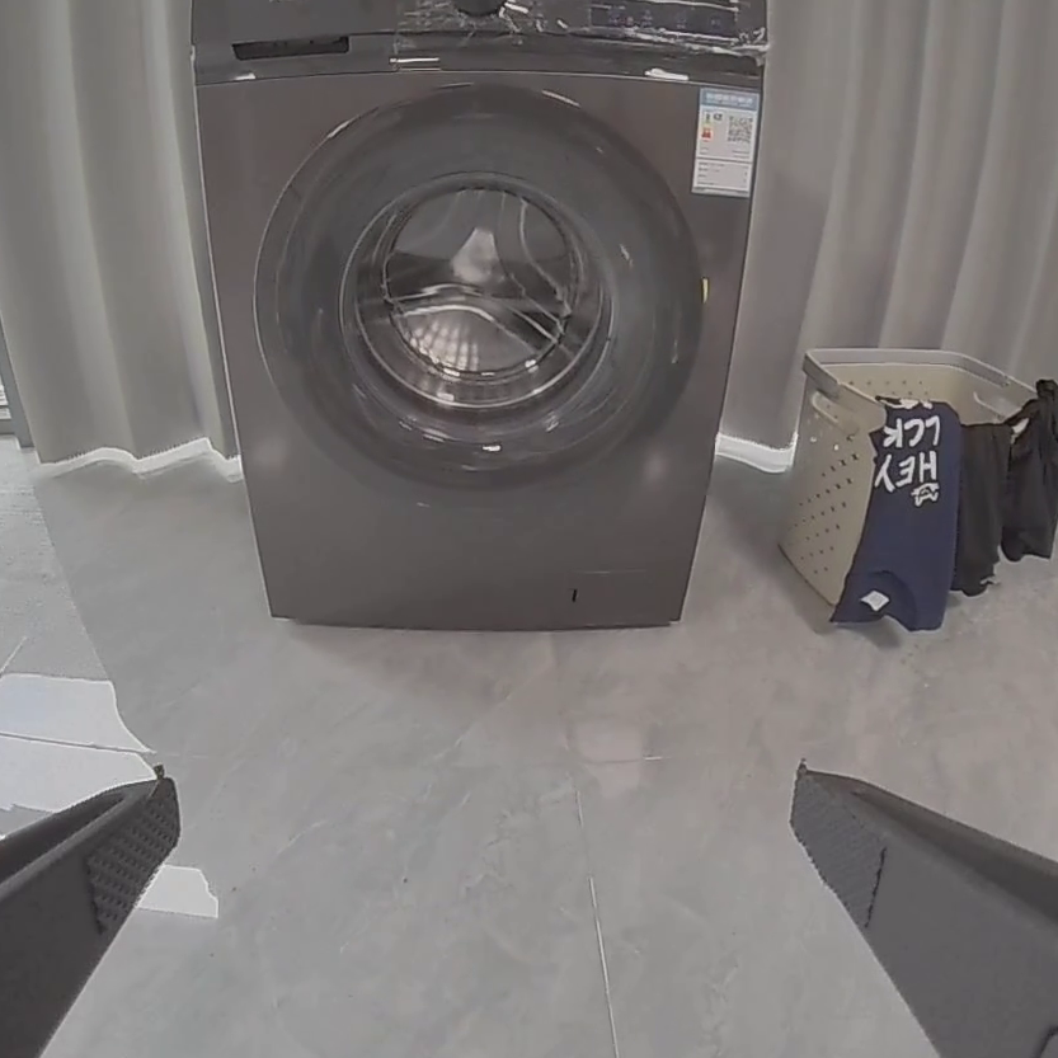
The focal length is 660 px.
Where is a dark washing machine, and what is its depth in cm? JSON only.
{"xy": [476, 173], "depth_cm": 65.4}
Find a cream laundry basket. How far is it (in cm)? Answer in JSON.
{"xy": [823, 492], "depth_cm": 96.1}
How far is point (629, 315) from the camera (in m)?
0.721
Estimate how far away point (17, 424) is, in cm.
143.2
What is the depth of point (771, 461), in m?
1.413
